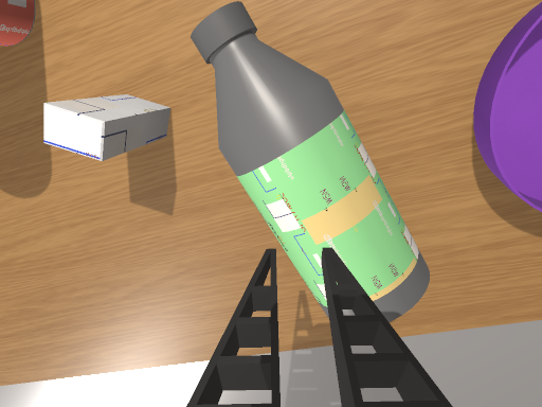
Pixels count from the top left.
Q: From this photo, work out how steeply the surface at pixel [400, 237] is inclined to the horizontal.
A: around 60°
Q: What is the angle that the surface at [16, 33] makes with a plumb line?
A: around 0°
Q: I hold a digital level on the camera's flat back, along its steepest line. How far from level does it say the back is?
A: around 23°
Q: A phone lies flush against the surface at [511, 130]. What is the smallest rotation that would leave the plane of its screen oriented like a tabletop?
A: around 0°
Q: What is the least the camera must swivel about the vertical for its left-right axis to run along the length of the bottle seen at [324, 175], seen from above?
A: around 58°
